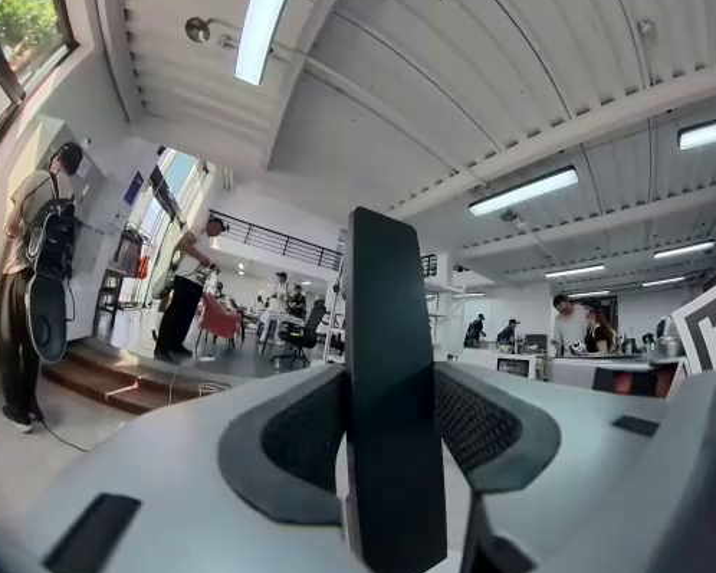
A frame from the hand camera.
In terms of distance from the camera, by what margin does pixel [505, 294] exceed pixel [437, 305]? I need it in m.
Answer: 1.50 meters
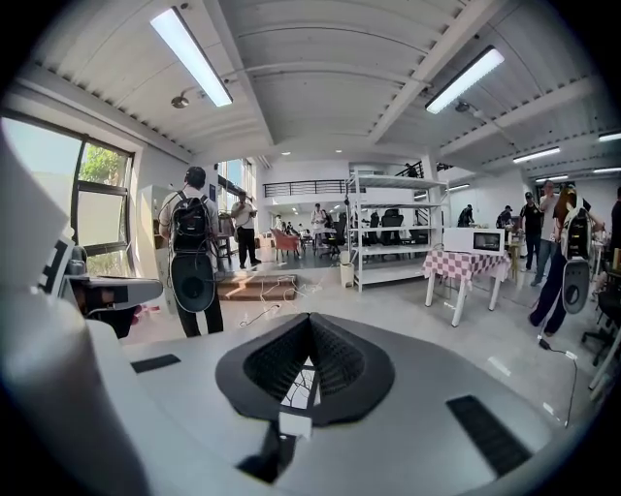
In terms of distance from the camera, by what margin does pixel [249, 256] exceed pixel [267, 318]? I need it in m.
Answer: 1.76 meters
